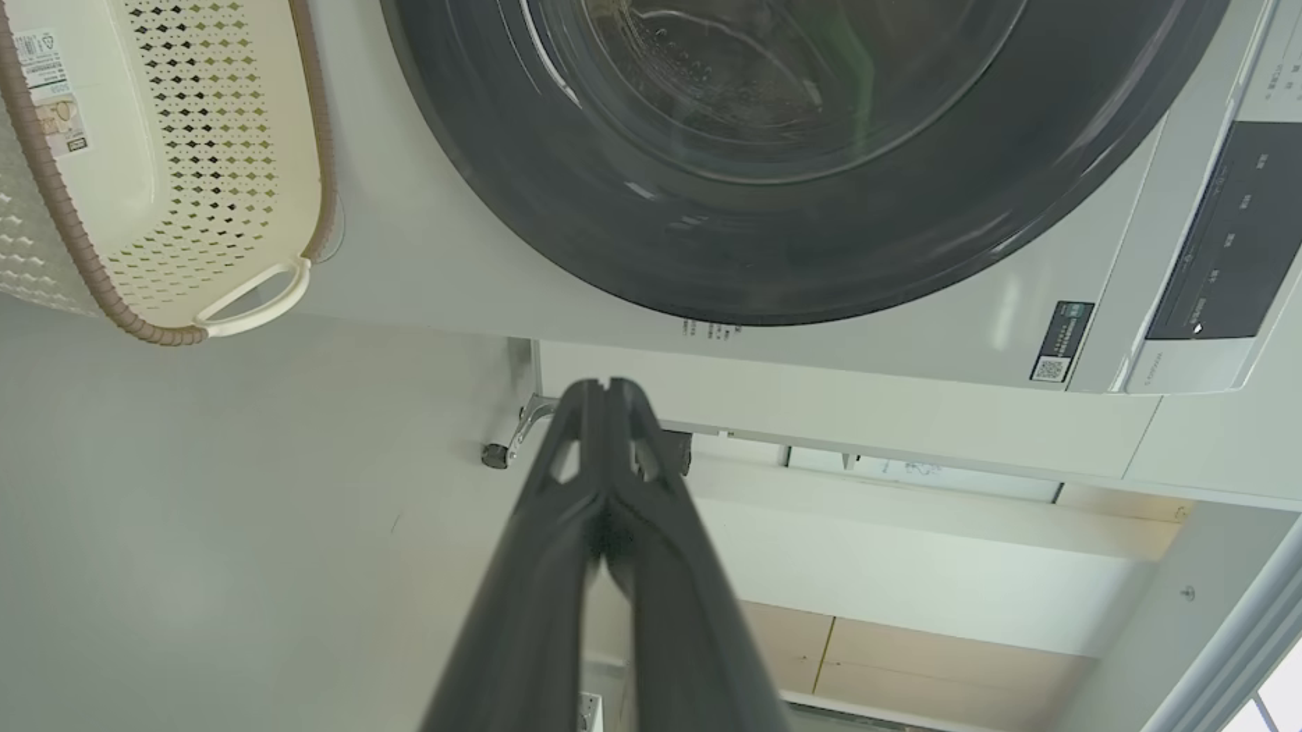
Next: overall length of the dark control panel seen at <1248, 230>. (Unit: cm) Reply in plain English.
14.5 centimeters or so.

